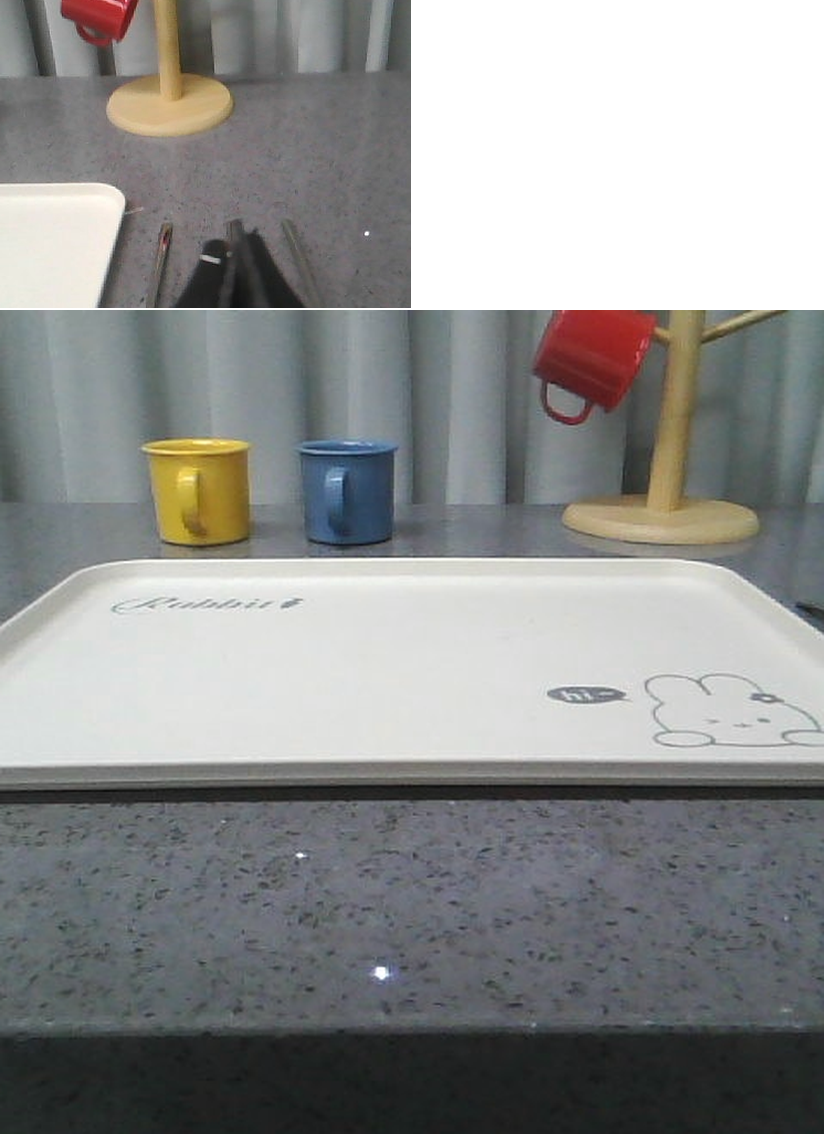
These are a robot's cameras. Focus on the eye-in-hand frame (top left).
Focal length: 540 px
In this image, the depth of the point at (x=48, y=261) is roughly 0.428 m.
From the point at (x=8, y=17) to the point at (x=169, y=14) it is 0.255 m.
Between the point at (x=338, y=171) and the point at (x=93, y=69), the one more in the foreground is the point at (x=338, y=171).
